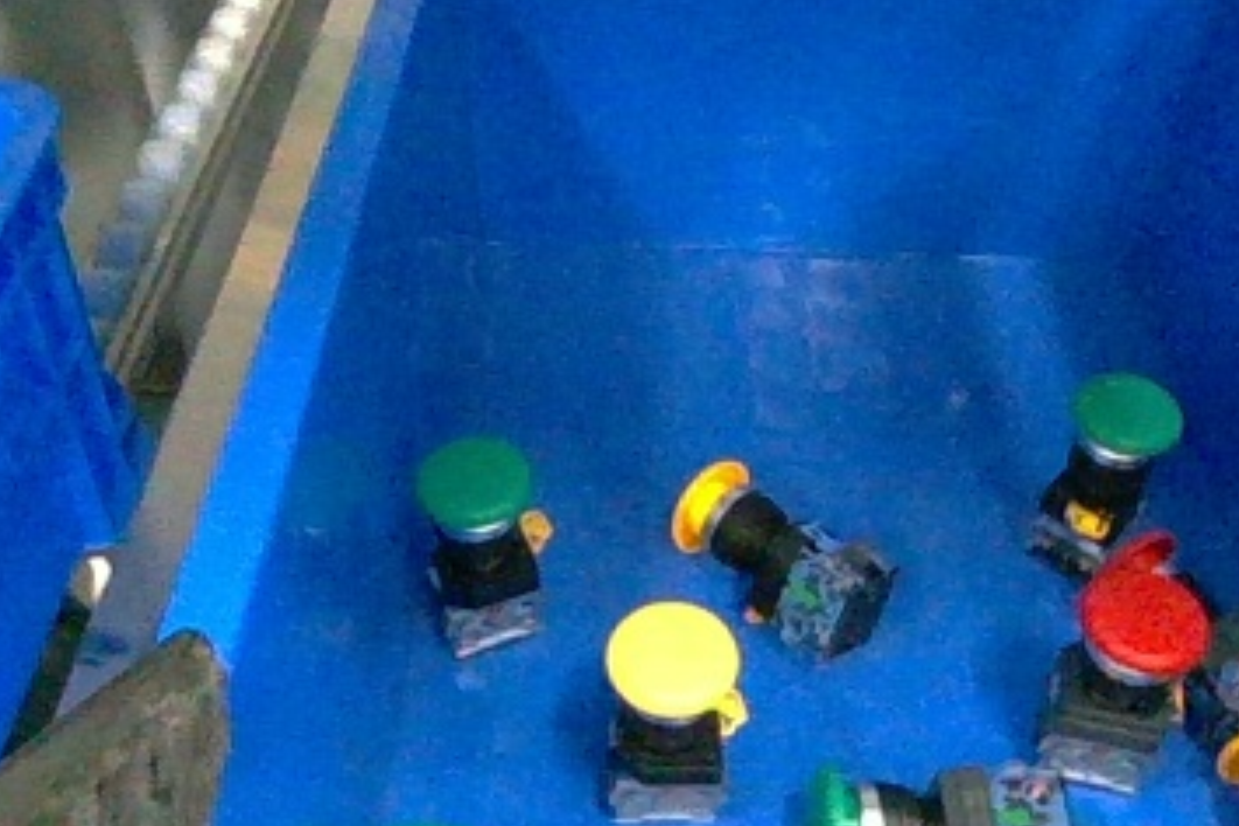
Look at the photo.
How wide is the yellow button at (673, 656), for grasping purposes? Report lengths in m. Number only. 0.040
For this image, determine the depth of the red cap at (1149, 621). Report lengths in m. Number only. 0.431
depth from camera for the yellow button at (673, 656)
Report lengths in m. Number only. 0.433
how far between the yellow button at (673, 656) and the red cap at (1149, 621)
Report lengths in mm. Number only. 148
